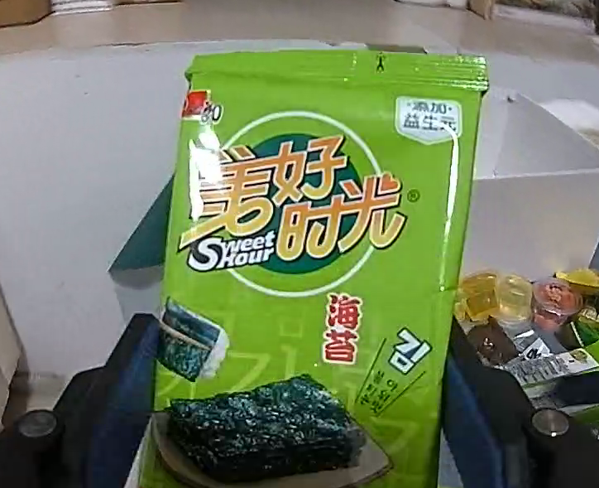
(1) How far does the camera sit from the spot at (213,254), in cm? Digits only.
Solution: 11.2
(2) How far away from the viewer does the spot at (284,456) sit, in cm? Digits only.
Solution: 10.2
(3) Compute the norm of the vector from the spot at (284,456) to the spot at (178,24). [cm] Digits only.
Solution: 73.5
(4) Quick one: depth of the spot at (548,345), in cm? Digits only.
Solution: 38.4
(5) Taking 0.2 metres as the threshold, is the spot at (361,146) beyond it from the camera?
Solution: Nope.
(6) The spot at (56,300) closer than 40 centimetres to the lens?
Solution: Nope.
